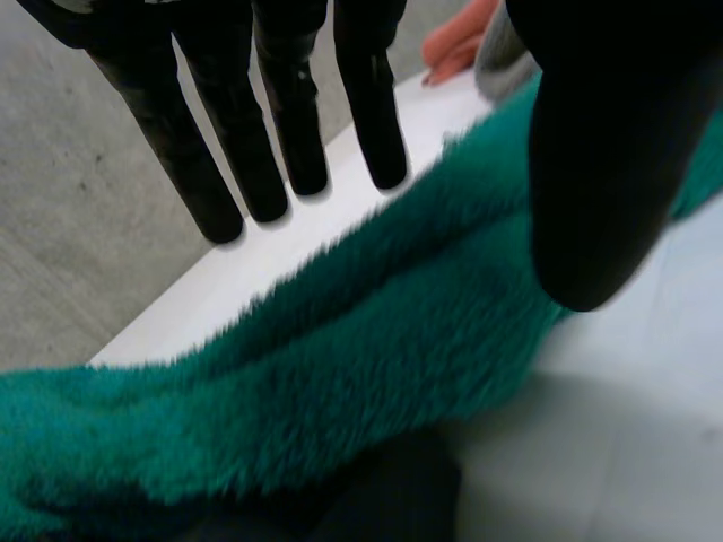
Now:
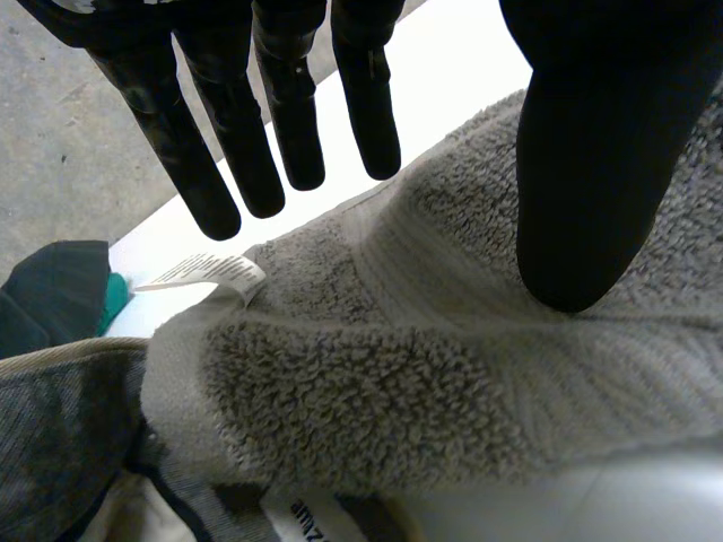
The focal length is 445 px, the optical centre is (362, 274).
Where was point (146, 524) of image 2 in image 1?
out of view
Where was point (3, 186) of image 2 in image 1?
out of view
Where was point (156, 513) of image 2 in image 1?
out of view
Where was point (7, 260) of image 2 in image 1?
out of view
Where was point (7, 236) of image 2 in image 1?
out of view
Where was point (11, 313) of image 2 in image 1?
out of view
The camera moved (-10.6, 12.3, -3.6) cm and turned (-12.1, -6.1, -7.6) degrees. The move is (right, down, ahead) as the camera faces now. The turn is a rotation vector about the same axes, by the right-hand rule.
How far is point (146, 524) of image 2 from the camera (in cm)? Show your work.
In image 1: out of view, so can't triangulate
Depth by eye ≈ 12.4 cm
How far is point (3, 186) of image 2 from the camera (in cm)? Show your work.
In image 1: out of view, so can't triangulate
Depth by eye ≈ 44.8 cm
